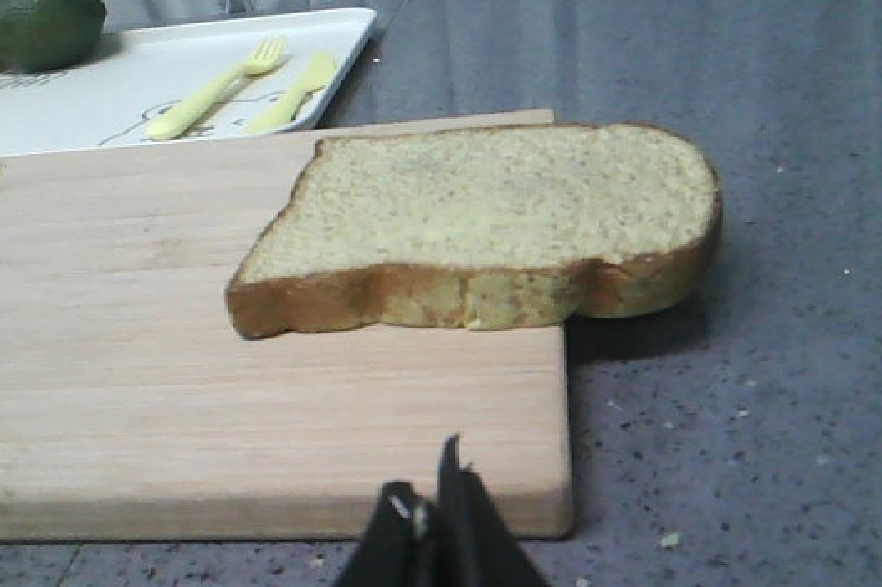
For the fingertips to be even with the bread, the arm must advance 147 millimeters.
Lining the jaws up with the bread requires a translation of 22 millimeters to the right and 8 millimeters up.
